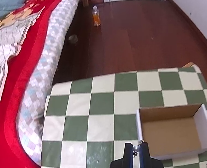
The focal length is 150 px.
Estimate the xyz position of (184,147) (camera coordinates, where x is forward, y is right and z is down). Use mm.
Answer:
(339, 214, 167)

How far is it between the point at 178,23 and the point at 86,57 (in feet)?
3.728

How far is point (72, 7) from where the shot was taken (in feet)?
3.522

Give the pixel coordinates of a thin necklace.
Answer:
(137,147)

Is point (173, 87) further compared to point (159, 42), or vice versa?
point (159, 42)

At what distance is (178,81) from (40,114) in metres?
0.498

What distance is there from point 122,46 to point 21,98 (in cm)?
103.4

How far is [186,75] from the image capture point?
490mm

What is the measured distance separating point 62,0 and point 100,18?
0.739 meters

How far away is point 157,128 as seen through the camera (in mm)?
387

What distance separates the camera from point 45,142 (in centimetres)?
41.5

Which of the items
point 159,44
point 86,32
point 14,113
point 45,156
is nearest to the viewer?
point 45,156

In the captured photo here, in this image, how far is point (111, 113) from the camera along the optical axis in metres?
0.441

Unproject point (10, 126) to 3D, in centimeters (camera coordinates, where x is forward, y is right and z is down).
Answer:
(41.0, -30.6, 12.0)

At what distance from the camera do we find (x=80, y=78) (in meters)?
1.164

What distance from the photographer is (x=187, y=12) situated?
4.894 ft

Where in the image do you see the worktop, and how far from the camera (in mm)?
(84, 127), 427 mm

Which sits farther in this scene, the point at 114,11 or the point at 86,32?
the point at 114,11

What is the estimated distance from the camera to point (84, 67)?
1237 millimetres
